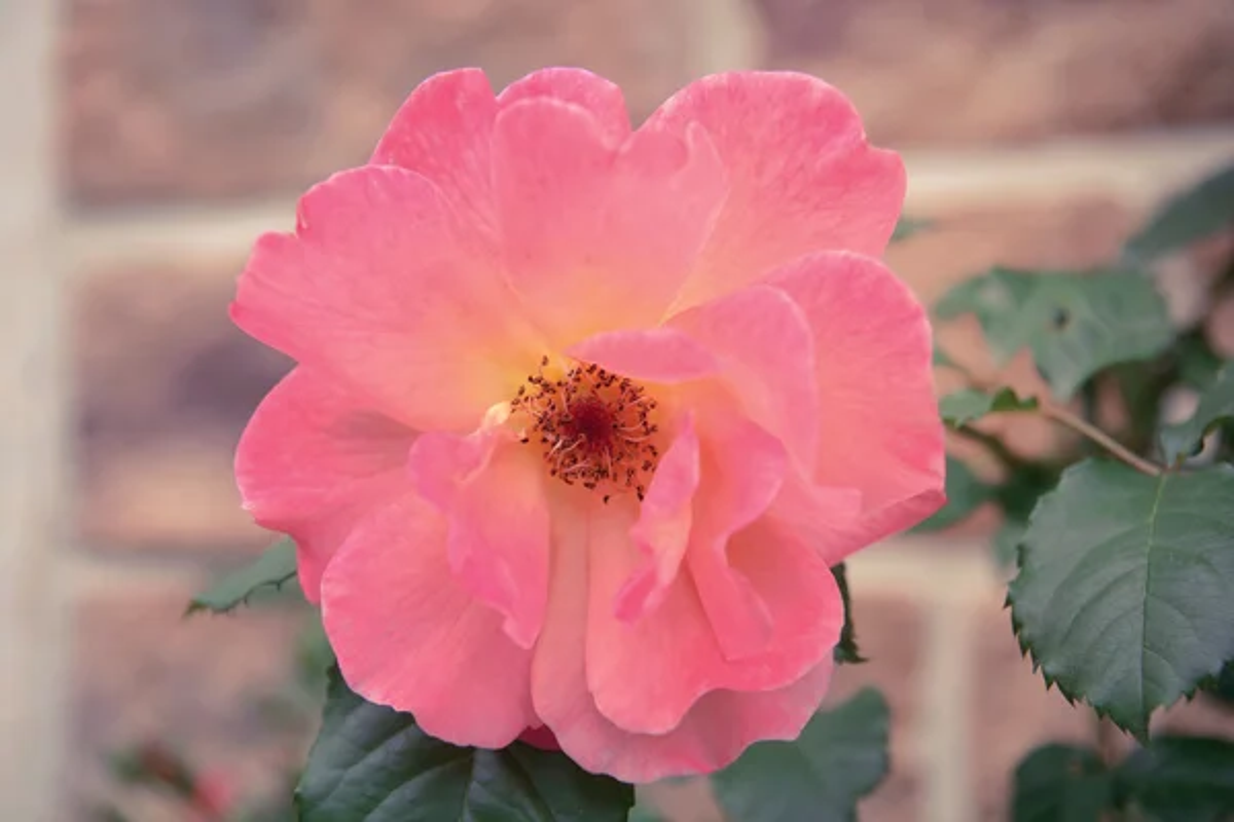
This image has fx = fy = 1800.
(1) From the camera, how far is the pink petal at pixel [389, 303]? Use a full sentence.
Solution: The depth at the pink petal at pixel [389, 303] is 21.8 cm.
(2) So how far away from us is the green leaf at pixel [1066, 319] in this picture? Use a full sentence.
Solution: The green leaf at pixel [1066, 319] is at a depth of 29.6 cm.
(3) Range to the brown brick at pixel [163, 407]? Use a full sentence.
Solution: The distance between the lens and the brown brick at pixel [163, 407] is 48.1 cm.
